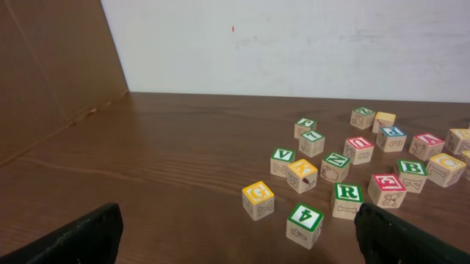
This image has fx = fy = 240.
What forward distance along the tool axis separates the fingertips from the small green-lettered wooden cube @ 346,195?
roughly 5.8 inches

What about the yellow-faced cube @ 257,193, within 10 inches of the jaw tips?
yep

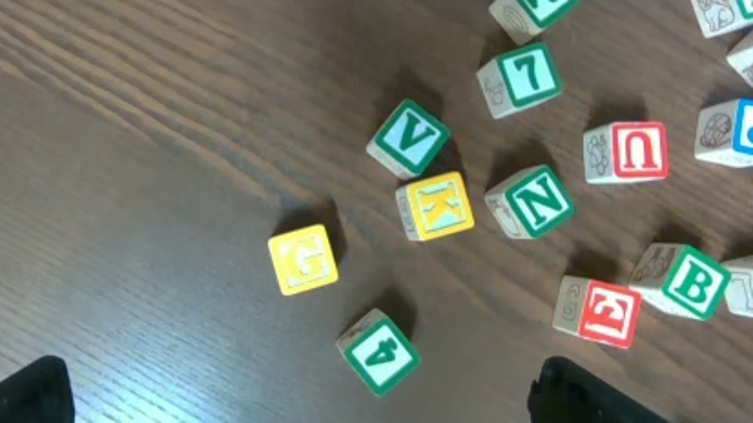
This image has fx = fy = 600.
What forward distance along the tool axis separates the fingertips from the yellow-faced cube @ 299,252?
roughly 7.3 inches

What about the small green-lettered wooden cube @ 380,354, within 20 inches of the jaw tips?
yep

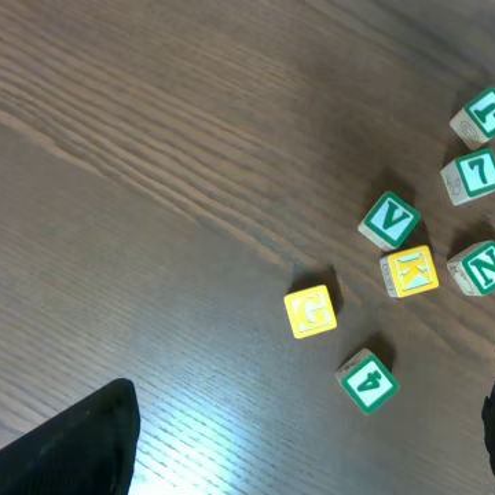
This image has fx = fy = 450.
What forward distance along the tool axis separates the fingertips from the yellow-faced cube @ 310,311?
roughly 7.2 inches

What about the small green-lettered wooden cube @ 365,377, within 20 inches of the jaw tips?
yep

